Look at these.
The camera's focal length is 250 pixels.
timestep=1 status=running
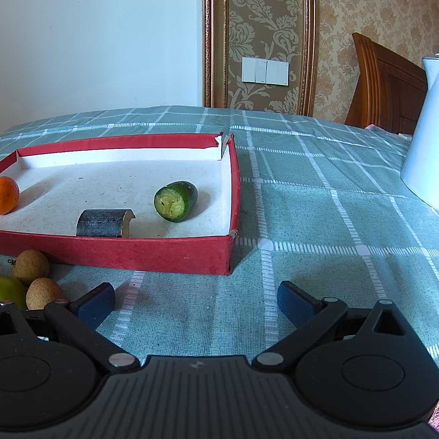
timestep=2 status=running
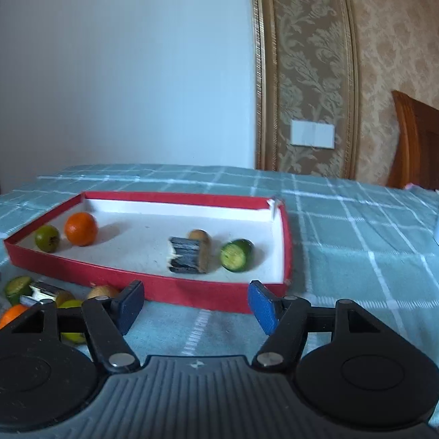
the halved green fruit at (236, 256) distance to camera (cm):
23.4
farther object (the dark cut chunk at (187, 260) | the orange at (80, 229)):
orange
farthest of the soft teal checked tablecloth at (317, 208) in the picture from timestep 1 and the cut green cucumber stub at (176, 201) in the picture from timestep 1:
soft teal checked tablecloth
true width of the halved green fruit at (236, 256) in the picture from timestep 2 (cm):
3.1
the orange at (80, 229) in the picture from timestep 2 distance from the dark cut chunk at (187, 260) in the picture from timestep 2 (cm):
14.2
